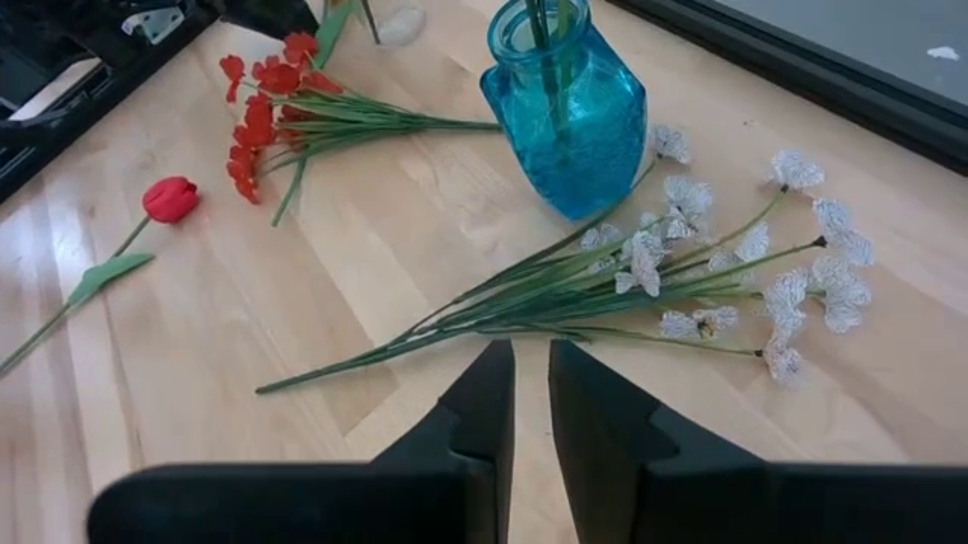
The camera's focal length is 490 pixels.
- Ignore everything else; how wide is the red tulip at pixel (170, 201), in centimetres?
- 4.6 cm.
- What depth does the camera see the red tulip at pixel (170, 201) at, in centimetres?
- 43.6 cm.
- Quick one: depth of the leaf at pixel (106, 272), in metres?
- 0.453 m.
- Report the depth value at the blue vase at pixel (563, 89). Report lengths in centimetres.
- 22.3 cm.
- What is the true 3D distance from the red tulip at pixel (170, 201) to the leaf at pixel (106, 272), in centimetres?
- 9.7 cm.
